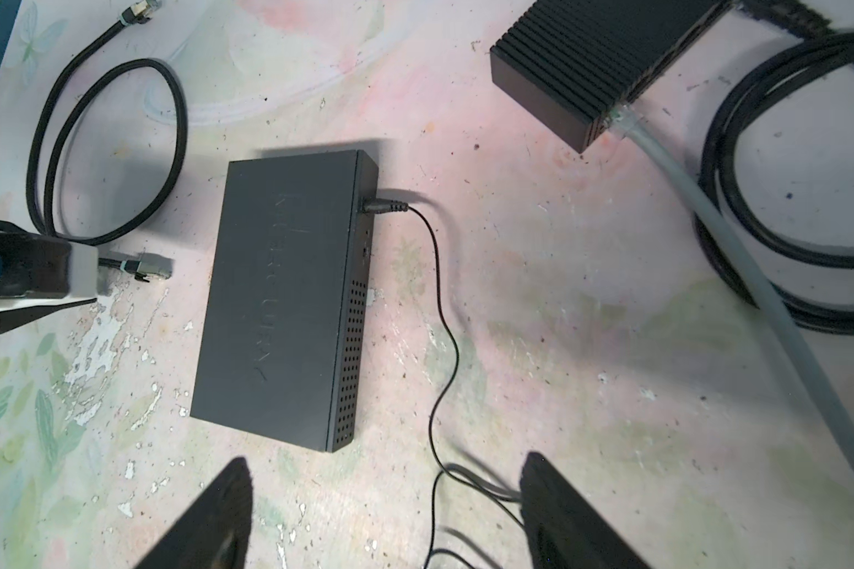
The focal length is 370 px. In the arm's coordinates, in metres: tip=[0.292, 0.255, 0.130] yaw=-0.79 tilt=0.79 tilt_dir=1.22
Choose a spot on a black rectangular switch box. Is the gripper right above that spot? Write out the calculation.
Black rectangular switch box: pixel (278, 368)
Going straight down, the gripper lands at: (464, 411)
Offset right in the image ≈ -0.101 m
Offset up in the image ≈ 0.021 m
Image right, in the arm's axes = (cos(yaw), sin(yaw)) = (cos(-0.79), sin(-0.79)) = (0.704, -0.710)
Image up, in the arm's axes = (-sin(yaw), cos(yaw)) = (0.710, 0.704)
Move = offset right · image right + offset up · image up = -0.101 · (0.704, -0.710) + 0.021 · (0.710, 0.704) = (-0.056, 0.086) m
Target = tip + move = (0.292, 0.255) + (-0.056, 0.086) = (0.236, 0.341) m
Distance to move = √((-0.056)² + 0.086²) = 0.103 m
Lined up (within 0.02 m)? 0.103 ≥ 0.02, so no
